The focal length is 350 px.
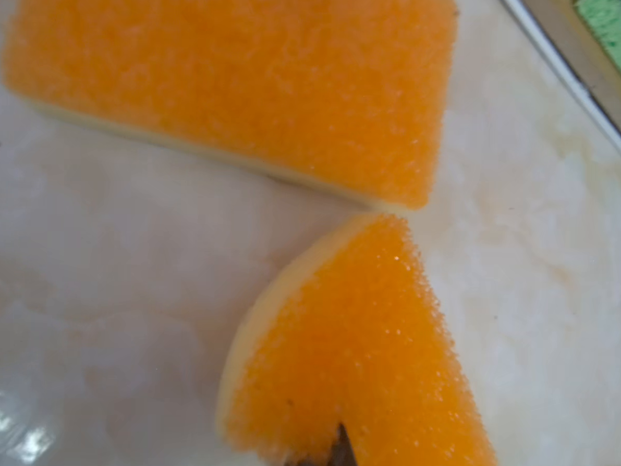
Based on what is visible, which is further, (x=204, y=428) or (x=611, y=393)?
(x=611, y=393)

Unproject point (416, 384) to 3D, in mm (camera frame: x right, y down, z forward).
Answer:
(31, 42, 100)

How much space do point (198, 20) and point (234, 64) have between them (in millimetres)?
13

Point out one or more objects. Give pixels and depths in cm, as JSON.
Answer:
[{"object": "orange sponge", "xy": [350, 365], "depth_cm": 9.2}]

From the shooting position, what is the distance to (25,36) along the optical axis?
7.8cm

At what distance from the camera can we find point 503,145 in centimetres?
15.5

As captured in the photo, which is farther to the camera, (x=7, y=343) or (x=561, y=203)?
(x=561, y=203)

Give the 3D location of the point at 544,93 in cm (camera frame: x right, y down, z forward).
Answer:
(11.1, -6.2, 16.5)

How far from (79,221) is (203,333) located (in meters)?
0.045

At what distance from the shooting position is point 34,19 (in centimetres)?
7.9

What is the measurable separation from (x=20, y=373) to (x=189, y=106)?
7.8 cm

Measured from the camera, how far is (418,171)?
0.114 metres

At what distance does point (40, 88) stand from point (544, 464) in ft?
0.750

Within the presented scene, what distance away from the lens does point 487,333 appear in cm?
14.8

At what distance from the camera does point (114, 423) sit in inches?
3.85

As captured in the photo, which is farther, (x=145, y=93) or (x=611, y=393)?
(x=611, y=393)

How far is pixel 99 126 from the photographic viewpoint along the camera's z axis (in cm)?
9.5

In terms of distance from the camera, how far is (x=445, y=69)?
118mm
